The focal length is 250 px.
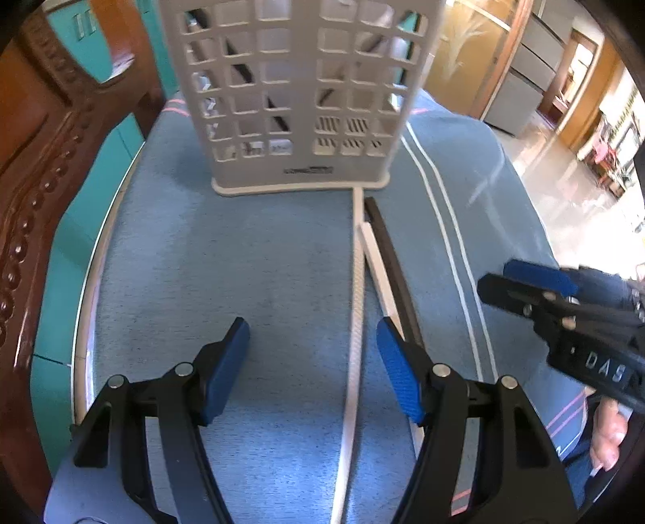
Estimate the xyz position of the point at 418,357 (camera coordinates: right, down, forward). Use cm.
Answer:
(4.0, 3.6, 8.2)

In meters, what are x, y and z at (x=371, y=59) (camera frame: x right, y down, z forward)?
(0.027, -0.091, 0.082)

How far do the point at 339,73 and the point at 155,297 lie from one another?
151 mm

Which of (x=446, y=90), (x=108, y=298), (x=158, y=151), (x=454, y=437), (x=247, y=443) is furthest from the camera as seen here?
(x=446, y=90)

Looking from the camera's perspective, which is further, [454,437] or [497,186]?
[497,186]

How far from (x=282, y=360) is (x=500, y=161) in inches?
10.57

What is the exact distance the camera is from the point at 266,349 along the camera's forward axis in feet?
0.372

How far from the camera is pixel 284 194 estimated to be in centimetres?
15.9

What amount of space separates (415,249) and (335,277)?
0.056m

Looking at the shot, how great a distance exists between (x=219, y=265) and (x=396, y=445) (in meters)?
0.135

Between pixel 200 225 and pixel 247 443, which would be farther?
pixel 200 225

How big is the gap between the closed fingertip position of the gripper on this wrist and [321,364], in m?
0.024

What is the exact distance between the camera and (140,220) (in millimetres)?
137

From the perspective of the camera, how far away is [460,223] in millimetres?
157

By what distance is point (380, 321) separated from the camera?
0.111m

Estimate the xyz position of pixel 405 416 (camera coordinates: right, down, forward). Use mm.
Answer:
(46, 78, 99)

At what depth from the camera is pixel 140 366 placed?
99 millimetres

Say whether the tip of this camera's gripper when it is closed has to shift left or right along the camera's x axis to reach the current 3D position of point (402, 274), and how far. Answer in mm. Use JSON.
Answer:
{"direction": "right", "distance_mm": 52}

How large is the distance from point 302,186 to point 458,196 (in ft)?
0.408

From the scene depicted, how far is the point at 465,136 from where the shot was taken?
19.1cm

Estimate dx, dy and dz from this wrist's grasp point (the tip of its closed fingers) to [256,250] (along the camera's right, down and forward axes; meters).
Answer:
(-0.031, -0.040, 0.008)

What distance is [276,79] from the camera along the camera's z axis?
0.090m

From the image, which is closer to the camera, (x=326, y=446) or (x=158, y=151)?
(x=326, y=446)

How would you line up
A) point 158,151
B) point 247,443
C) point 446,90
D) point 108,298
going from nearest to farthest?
point 247,443
point 108,298
point 158,151
point 446,90

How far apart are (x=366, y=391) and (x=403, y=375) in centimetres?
3.5

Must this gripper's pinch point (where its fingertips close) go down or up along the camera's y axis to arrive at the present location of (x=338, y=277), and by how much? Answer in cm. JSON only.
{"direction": "up", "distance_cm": 2.6}

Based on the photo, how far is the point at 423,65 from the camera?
0.084 meters
